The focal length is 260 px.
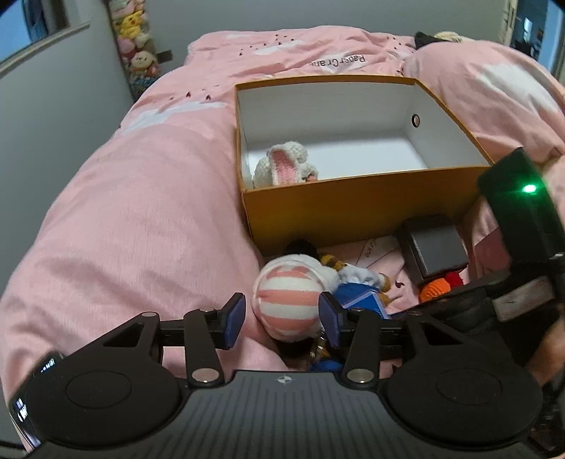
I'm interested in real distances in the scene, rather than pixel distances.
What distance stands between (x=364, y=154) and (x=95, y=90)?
1.631 meters

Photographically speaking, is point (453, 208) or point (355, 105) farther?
point (355, 105)

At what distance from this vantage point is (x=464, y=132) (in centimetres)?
27.6

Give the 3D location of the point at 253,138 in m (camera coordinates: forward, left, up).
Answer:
(0.407, 0.049, 0.158)

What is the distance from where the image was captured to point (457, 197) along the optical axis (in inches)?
10.51

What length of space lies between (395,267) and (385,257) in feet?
0.056

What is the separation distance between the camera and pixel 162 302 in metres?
0.150

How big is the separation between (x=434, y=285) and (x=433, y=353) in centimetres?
23.6

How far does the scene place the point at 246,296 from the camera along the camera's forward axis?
0.212 metres

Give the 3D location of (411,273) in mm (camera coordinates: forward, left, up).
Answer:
(288, -153, -45)

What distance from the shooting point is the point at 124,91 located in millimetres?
1421

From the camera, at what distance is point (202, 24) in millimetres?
1348

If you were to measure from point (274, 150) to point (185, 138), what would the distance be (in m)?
0.102

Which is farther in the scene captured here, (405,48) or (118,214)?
(405,48)

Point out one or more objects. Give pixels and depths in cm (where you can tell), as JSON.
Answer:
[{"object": "crocheted bunny", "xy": [283, 168], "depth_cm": 27.7}, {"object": "phone", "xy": [21, 408]}, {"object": "striped plush", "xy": [286, 300]}, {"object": "orange box", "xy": [357, 201], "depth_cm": 24.4}]

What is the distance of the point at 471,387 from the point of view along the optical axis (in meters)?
0.045

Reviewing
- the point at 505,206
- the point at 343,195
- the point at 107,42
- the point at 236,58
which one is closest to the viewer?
the point at 505,206

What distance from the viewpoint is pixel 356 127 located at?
1.361 ft
